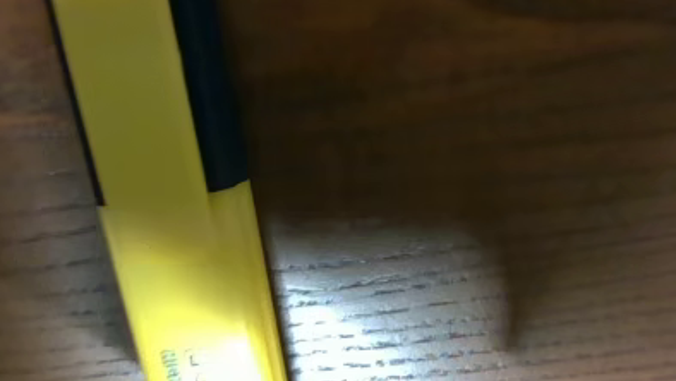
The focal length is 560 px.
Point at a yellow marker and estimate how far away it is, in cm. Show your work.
Pixel: (175, 211)
Opposite edges: (118, 273), (259, 245)
Span in the image = √((259 - 118)² + (273 - 245)²) = 144 px
True span ≈ 2.3 cm
Depth = focal length · true span / span in the image = 560 · 2.3 / 144 = 8.9 cm
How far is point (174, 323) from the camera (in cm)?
9.2
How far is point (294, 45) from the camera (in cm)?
8.8
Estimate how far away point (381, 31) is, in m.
0.09
